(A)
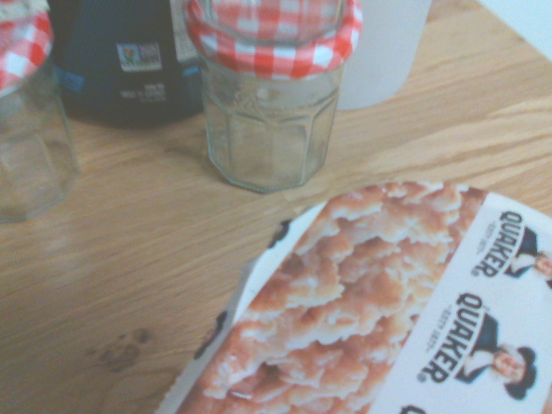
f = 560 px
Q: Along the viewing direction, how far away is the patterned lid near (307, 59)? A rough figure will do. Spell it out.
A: twenty-six centimetres
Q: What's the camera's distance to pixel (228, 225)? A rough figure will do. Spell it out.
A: thirty-three centimetres
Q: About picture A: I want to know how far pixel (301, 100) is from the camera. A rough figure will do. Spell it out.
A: twenty-eight centimetres
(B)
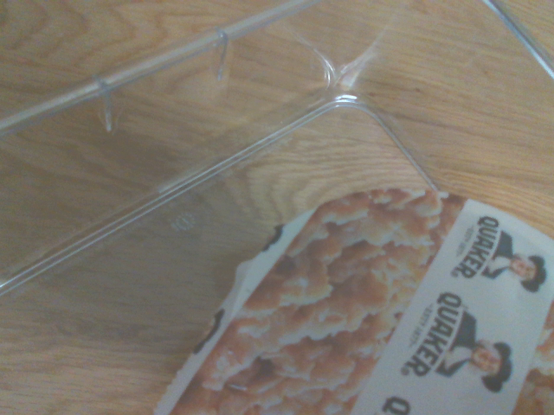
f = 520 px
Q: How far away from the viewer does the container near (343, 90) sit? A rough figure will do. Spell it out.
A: twenty-six centimetres
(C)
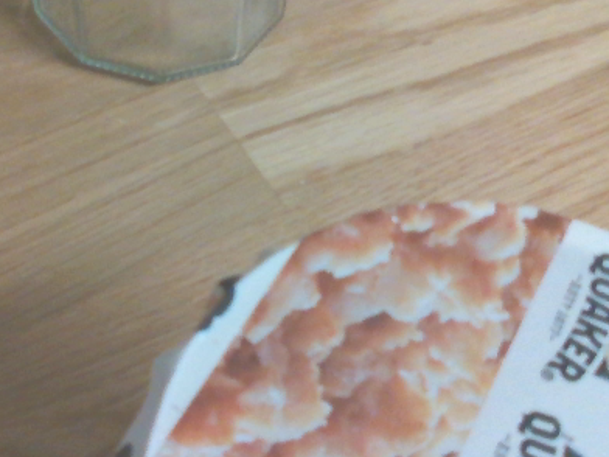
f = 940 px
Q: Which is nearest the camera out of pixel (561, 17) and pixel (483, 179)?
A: pixel (483, 179)
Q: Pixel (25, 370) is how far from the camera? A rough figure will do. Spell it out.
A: twenty-one centimetres
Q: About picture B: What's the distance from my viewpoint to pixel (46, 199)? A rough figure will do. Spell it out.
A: twenty centimetres
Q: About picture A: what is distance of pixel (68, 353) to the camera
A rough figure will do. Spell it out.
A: twenty-seven centimetres
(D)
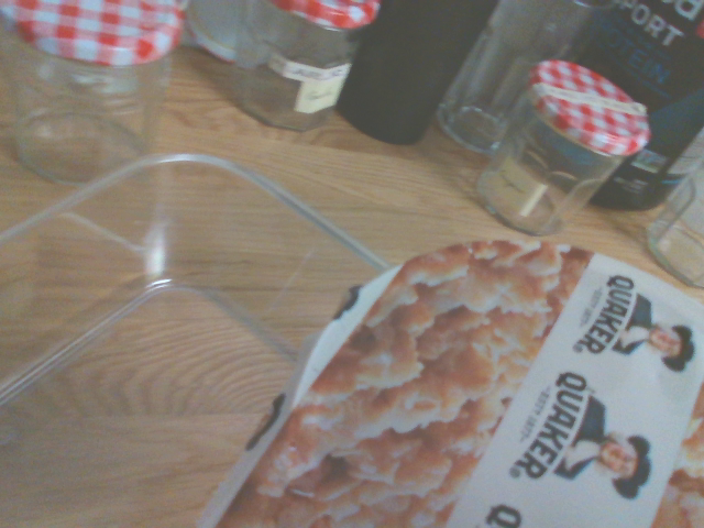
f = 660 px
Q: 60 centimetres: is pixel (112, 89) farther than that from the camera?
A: no
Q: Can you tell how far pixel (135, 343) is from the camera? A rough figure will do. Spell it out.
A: thirty-one centimetres
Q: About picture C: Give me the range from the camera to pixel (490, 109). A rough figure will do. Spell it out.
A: twenty-eight centimetres
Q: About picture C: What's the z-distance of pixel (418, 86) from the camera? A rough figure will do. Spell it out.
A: twenty-eight centimetres
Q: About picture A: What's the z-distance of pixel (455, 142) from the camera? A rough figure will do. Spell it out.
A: thirty-nine centimetres
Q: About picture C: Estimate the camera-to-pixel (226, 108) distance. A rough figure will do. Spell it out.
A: twenty-seven centimetres
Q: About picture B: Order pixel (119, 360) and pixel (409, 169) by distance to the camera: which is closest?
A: pixel (119, 360)
